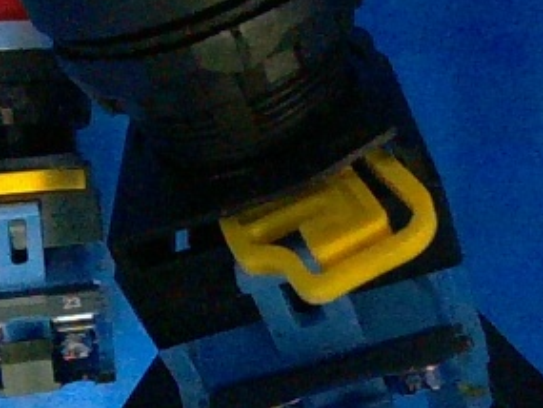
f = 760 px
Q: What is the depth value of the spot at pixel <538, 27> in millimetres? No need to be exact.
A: approximately 191 millimeters
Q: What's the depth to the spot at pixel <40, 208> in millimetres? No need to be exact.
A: approximately 138 millimeters
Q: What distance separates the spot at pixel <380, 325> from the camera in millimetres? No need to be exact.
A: approximately 75 millimeters
